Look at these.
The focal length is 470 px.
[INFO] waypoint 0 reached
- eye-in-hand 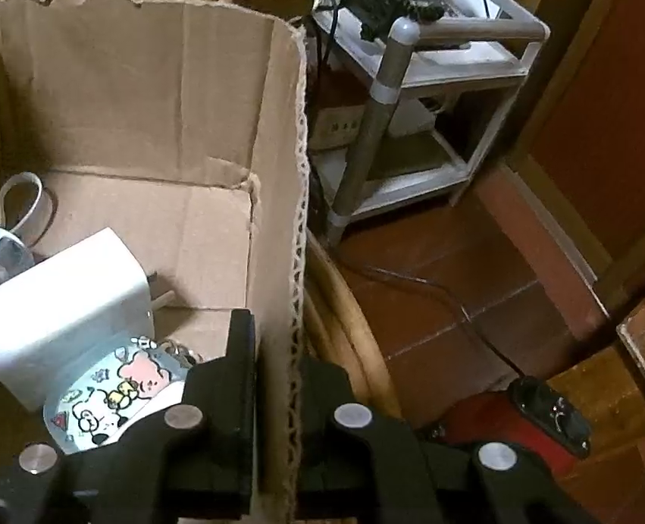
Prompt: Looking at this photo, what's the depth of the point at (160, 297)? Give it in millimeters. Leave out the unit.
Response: 200

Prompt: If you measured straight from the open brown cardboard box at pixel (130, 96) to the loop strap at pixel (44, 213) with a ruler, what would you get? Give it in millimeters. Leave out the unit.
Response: 76

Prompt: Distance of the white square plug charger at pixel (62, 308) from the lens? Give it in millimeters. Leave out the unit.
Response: 136

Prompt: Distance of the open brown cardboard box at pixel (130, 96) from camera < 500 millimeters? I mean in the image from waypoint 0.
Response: Yes

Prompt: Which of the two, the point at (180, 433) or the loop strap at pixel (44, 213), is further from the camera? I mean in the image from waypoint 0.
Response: loop strap at pixel (44, 213)

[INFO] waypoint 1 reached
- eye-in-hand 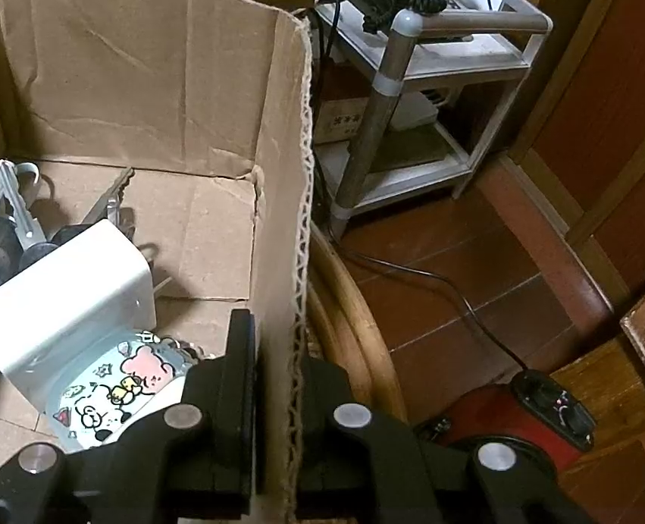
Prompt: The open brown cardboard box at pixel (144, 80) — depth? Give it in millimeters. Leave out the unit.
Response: 195

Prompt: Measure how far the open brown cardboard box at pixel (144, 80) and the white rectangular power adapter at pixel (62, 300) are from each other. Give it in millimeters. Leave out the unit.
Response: 116

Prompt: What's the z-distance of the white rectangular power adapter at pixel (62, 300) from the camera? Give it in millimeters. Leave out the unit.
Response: 135

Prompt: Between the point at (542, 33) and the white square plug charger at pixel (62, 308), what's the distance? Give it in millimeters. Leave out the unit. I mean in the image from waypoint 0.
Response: 732

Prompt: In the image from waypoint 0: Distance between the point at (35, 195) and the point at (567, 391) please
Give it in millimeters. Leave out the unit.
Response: 719

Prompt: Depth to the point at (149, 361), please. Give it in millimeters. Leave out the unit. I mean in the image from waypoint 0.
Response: 162

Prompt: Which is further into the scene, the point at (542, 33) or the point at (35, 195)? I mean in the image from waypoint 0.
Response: point at (542, 33)

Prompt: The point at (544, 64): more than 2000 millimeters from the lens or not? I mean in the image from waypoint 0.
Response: No

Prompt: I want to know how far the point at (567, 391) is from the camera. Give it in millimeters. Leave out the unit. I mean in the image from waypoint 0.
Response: 633

